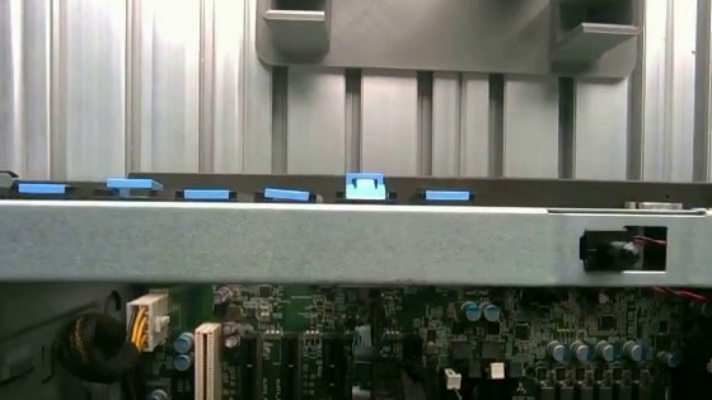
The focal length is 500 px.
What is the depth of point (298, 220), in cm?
10.4
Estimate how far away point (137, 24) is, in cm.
26.6
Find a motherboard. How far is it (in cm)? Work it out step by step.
Pixel: (246, 353)
Opposite edges: (141, 377), (677, 352)
Apparent size = √((677 - 141)² + (377 - 352)²) = 537 px
Real size ≈ 27.8 cm
Depth = focal length · real size / apparent size = 500 · 27.8 / 537 = 25.9 cm
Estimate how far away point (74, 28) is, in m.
0.26
